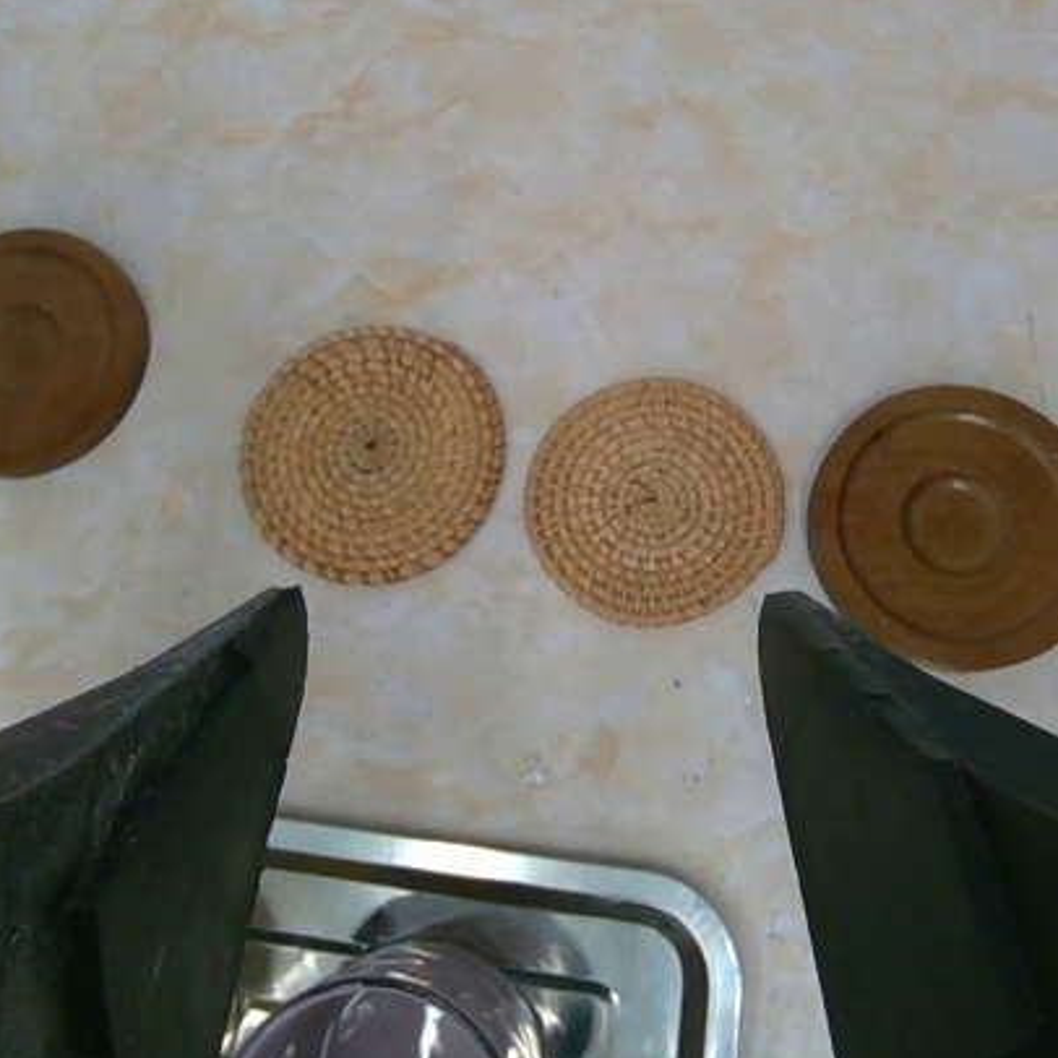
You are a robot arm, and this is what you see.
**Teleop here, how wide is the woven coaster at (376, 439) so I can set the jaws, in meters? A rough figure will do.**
0.11 meters

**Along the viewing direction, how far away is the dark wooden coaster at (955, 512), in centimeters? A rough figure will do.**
38 centimeters

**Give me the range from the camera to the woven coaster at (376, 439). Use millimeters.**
409 millimeters

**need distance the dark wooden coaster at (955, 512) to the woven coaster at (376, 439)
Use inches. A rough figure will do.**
9 inches

